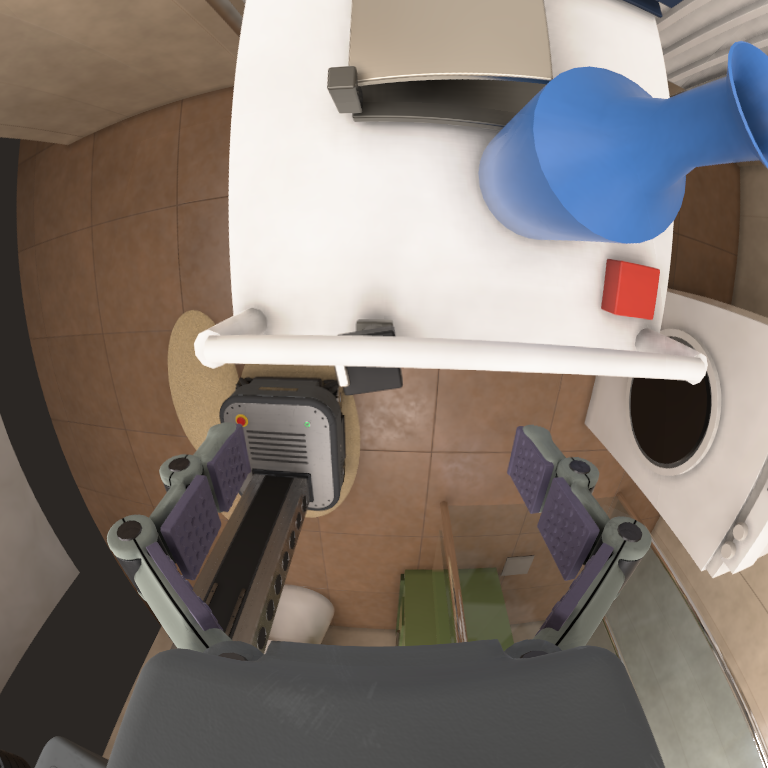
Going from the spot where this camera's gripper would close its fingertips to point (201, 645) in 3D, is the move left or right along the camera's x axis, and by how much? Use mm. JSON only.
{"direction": "left", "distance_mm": 36}

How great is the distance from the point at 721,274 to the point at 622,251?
1594 millimetres

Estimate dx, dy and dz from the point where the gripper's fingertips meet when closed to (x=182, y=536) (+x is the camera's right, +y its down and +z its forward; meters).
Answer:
(-0.054, 0.016, -0.055)

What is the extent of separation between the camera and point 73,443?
5.092 feet

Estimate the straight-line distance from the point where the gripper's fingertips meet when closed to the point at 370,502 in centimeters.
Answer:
150.5

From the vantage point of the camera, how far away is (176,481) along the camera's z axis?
96 mm

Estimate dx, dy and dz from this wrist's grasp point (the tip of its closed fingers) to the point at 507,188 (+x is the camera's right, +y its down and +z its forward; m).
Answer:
(0.079, -0.148, 0.056)

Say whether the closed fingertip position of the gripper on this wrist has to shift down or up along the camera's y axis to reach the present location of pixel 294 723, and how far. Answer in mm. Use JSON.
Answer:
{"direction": "down", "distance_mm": 17}

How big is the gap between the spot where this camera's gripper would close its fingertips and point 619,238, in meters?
0.157

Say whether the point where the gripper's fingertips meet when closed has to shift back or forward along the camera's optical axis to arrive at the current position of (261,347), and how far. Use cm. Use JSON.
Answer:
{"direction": "forward", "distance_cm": 8.0}

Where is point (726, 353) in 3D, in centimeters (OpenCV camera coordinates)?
(84.2, -7.5, 59.7)

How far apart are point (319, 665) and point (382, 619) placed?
94.06 inches

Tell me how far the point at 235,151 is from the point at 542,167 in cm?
25.0

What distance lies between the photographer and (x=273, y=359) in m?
0.221

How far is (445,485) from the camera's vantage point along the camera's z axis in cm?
150.4

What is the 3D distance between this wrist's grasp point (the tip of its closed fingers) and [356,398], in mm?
1229

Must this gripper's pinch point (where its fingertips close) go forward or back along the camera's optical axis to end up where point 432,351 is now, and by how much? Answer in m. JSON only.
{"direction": "forward", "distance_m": 0.078}

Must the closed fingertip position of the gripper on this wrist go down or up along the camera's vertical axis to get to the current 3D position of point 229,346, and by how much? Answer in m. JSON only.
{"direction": "up", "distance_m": 0.050}

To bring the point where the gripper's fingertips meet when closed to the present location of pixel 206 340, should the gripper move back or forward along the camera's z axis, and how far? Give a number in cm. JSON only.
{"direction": "forward", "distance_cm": 8.3}

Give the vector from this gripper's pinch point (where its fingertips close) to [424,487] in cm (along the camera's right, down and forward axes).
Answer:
(17.7, 42.3, 137.3)
